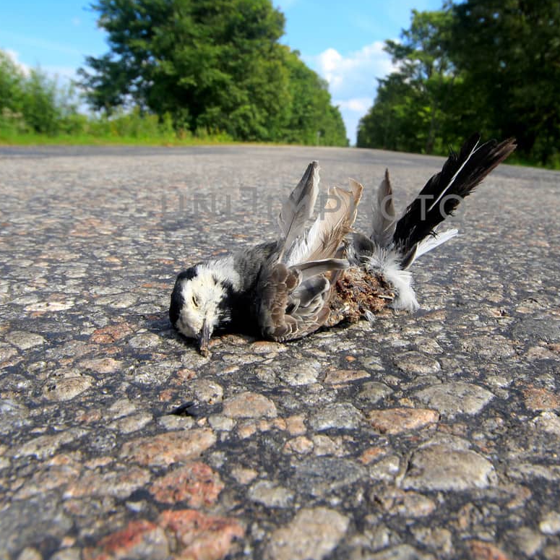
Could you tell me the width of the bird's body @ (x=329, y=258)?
6.1 cm.

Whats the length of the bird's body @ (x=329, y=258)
16.0 cm.

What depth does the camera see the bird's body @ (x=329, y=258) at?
25.2 cm.

